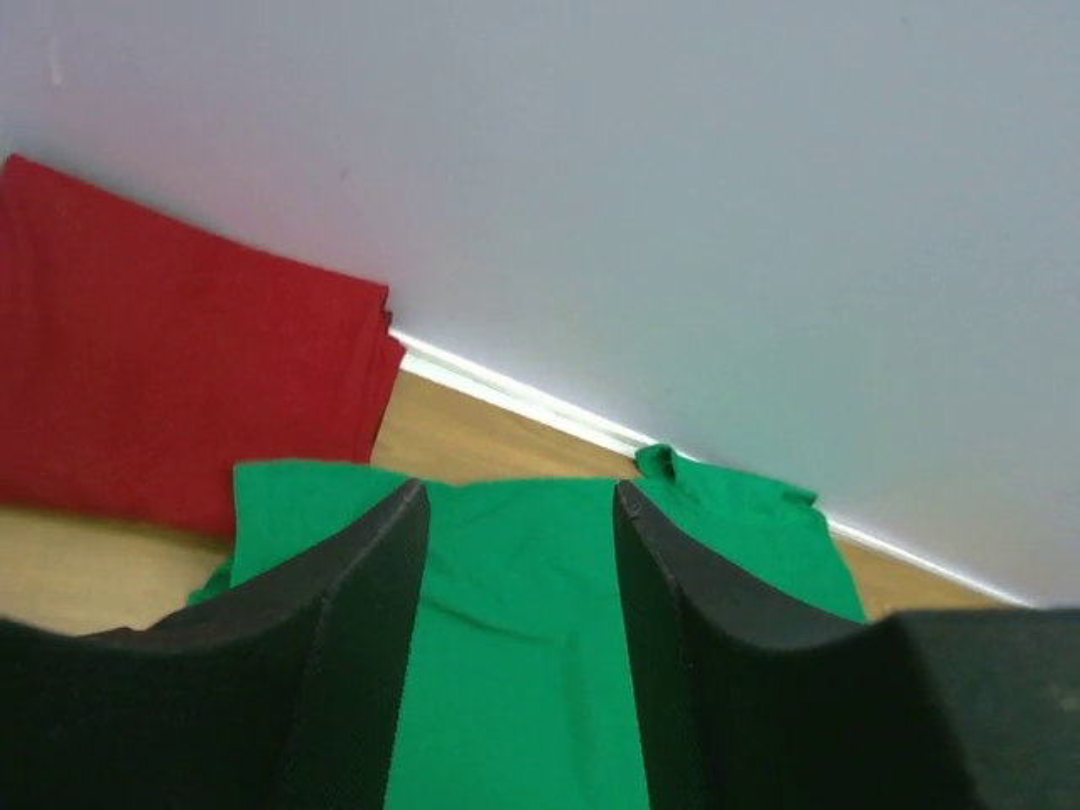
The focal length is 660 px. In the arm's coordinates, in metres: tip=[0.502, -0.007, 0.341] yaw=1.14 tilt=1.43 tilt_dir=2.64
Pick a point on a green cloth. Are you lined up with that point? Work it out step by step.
Green cloth: at (518, 718)
Where the gripper would land if lowered straight down: (291, 678)
Gap right in the picture ≈ 0.159 m
Gap up in the picture ≈ -0.008 m
Picture right, in the arm's axes = (cos(yaw), sin(yaw)) = (cos(1.14), sin(1.14)) = (0.418, 0.909)
Picture up, in the arm's axes = (-sin(yaw), cos(yaw)) = (-0.909, 0.418)
Move = gap right × picture right + gap up × picture up = 0.159 × (0.418, 0.909) + (-0.008) × (-0.909, 0.418) = (0.074, 0.141) m
Target = tip + move = (0.502, -0.007) + (0.074, 0.141) = (0.576, 0.134) m
Distance to move = √(0.074² + 0.141²) = 0.159 m
Lined up (within 0.02 m)? 0.159 ≥ 0.02, so no
